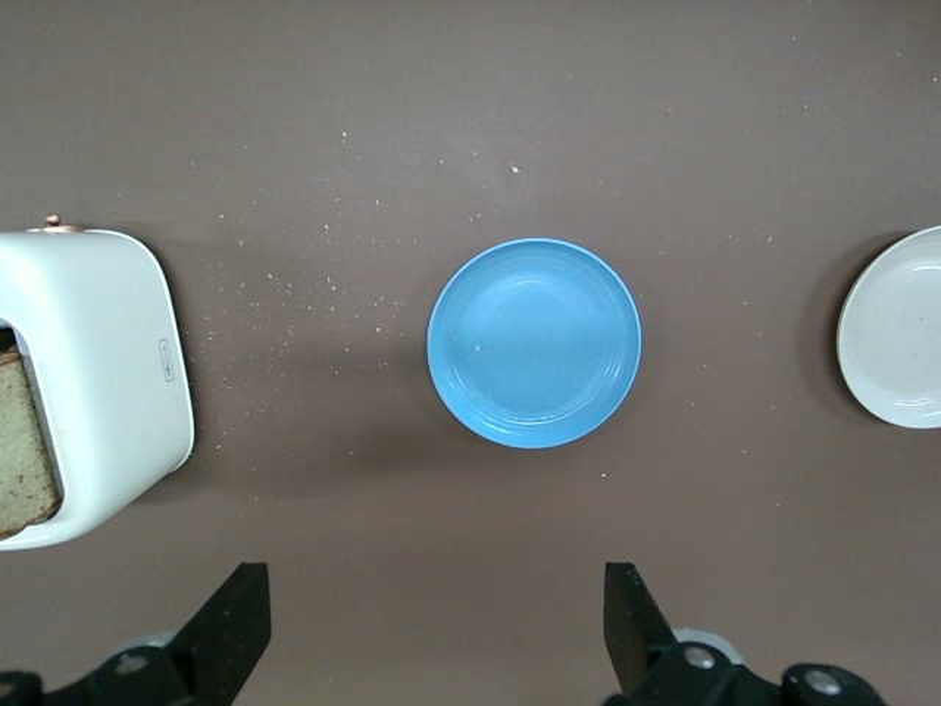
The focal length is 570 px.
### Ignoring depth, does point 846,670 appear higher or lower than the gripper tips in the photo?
Point 846,670 is lower in the photo.

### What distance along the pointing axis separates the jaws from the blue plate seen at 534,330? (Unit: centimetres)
Still 38.3 cm.

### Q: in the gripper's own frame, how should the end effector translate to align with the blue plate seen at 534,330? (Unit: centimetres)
Go 6.5 cm right and 5.6 cm up.

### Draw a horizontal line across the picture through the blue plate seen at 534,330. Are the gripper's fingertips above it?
No.

